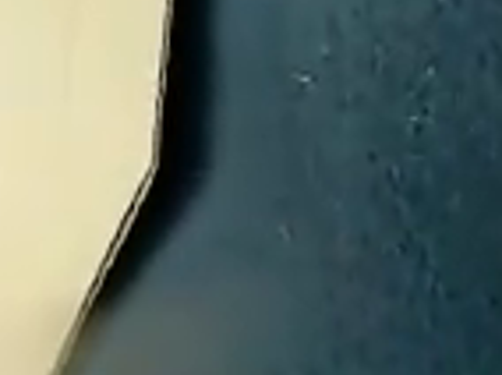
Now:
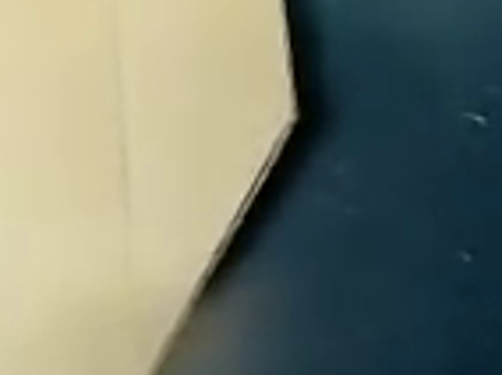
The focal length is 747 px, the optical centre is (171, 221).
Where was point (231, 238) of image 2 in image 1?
[139, 232]
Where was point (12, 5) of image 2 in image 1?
out of view
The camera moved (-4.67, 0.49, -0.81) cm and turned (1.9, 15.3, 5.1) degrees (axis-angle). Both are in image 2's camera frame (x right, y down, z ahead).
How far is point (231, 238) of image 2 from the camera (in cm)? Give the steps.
In image 1: (139, 232)
Lens distortion: small
Corrected for the turn = (139, 232) rotated by (-1.9, -15.3, -5.1) degrees = (-66, 270)
Parallax in x = -66 - 231 = -297 px
Pixels from centre = -66 - 171 = -237 px
Depth = (focal length * move right - pixels from centre * move ahead) / parallax = (747 * (-4.67) - (-237) * (-0.81)) / (-297) = (-3488.49 - 191.97) / (-297) = -3680.46 / (-297) = 12.4 cm
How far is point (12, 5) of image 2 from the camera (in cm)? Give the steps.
In image 1: out of view, so can't triangulate
Depth: about 15.9 cm
